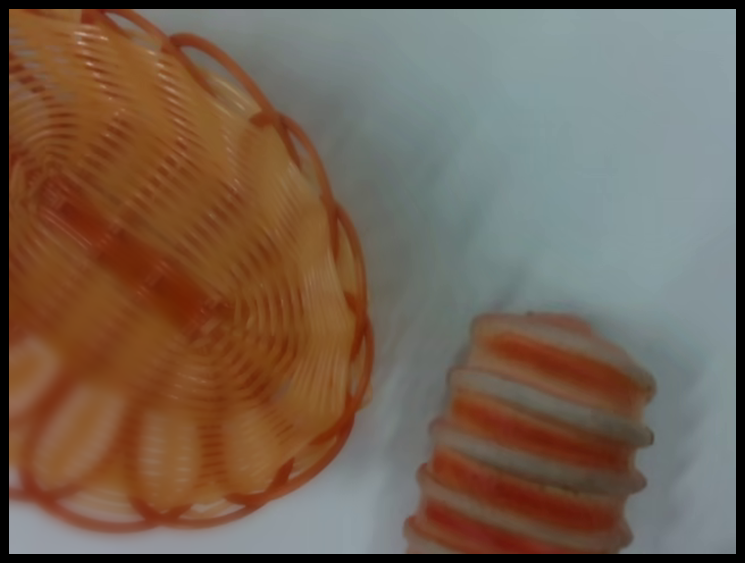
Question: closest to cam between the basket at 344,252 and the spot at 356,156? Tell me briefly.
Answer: the basket at 344,252

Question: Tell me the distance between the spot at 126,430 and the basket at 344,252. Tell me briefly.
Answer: Just about 93 mm.

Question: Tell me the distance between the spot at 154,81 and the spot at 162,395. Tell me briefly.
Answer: Approximately 98 mm.

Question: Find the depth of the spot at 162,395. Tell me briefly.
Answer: Looks like 222 mm.

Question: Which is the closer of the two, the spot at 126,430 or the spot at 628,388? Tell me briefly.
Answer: Should be the spot at 628,388.

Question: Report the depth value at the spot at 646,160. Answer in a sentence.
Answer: The camera is 220 mm from the spot at 646,160.

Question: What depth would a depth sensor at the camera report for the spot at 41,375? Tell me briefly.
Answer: 223 mm from the camera.

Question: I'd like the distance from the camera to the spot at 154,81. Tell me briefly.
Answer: About 211 mm from the camera.

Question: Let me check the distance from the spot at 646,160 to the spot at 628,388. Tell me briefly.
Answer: Looks like 78 mm.

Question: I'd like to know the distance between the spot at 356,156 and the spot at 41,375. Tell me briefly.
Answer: Around 124 mm, point to point.

